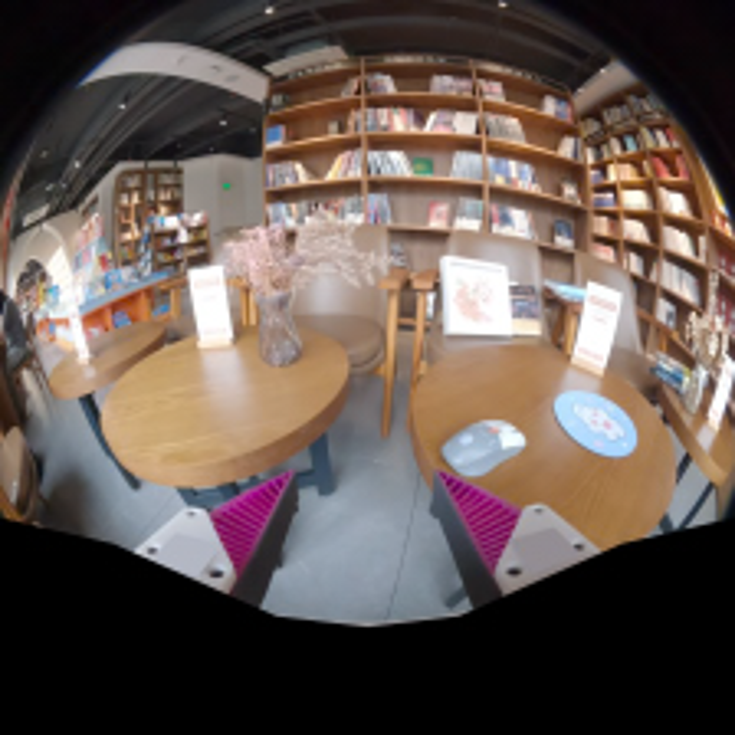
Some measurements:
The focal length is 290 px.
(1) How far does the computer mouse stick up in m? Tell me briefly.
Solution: As it sits, the computer mouse is 0.039 meters tall.
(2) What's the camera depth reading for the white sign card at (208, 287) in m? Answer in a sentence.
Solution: By my estimate, the white sign card at (208, 287) is 0.615 meters from the camera.
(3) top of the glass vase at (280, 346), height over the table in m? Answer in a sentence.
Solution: Measured up from the table, the highest point of the glass vase at (280, 346) is at 0.133 meters.
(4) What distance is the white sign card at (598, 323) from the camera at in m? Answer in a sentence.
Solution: In this image, the depth of the white sign card at (598, 323) is roughly 0.523 meters.
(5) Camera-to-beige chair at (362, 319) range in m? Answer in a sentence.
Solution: The estimated depth of the beige chair at (362, 319) from the camera is 1.179 meters.
